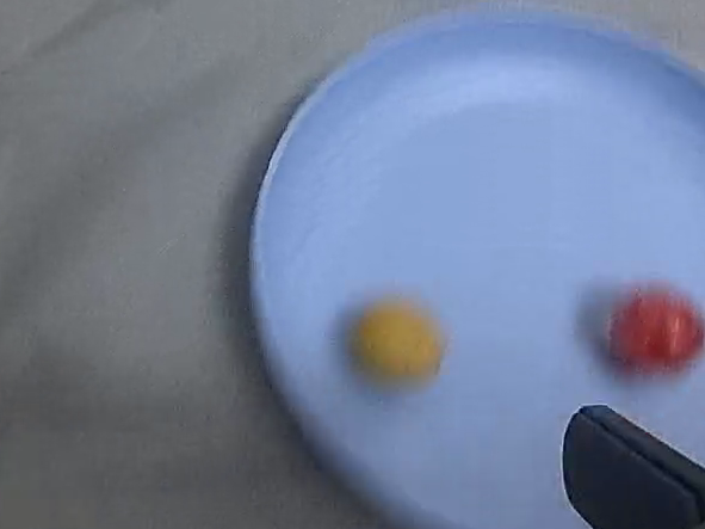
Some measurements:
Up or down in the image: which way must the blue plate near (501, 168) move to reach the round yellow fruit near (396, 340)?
down
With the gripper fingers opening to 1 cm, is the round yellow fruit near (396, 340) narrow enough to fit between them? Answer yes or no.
No
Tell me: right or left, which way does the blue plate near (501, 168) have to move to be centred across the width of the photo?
left
